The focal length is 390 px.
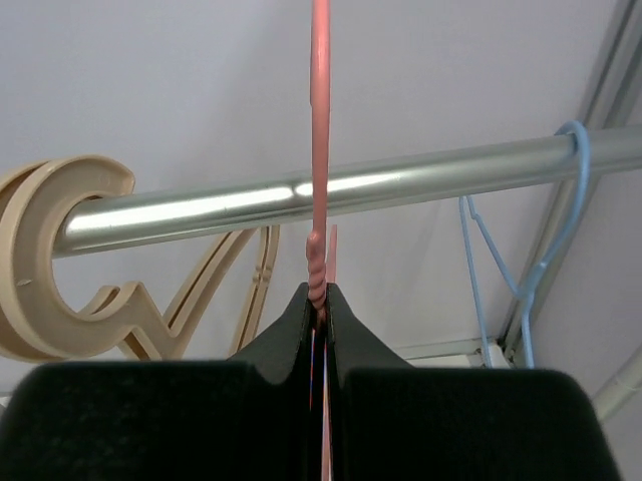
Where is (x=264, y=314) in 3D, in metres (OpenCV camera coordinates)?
(-0.094, 0.109, 0.602)

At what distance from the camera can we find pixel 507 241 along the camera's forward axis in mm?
542

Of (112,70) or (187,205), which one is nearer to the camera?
(187,205)

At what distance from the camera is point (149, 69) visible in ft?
1.151

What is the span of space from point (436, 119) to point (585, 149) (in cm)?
26.6

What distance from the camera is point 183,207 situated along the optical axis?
0.469ft

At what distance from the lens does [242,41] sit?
13.43 inches

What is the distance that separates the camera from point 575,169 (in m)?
0.161

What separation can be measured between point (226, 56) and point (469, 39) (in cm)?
22.2

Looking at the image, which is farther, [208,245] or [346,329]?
[208,245]

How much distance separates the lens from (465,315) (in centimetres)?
64.6

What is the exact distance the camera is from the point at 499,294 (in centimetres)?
61.7

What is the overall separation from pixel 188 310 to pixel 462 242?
0.412m

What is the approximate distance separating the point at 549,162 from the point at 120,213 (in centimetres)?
16.7

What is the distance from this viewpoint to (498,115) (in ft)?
1.341

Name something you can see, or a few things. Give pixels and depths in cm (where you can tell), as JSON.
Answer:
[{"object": "blue hanger", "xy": [576, 212]}, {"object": "metal rail", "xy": [401, 180], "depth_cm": 15.3}]

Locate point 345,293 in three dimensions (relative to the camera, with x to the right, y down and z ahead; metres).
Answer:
(0.029, 0.074, 0.582)

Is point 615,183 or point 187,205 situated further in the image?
point 615,183
